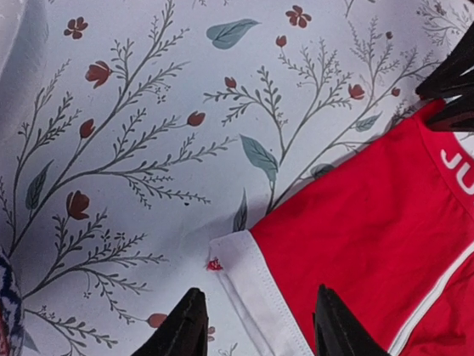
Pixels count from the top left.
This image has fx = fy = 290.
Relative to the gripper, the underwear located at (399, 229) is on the right.
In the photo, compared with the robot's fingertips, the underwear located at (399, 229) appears higher.
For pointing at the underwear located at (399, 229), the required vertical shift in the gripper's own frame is down.
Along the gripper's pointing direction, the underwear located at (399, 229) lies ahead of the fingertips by 5.9 cm.
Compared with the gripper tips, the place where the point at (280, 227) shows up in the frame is higher.
